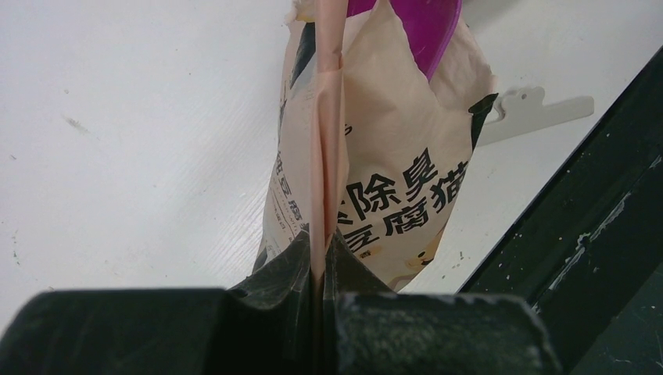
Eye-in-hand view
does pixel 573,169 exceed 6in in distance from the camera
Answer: Yes
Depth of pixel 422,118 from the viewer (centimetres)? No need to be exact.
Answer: 15cm
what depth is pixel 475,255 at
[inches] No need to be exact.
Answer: 14in
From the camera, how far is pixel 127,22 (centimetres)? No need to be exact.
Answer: 37cm
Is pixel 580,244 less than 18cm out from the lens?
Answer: No
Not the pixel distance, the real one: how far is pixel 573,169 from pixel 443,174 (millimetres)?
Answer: 267mm
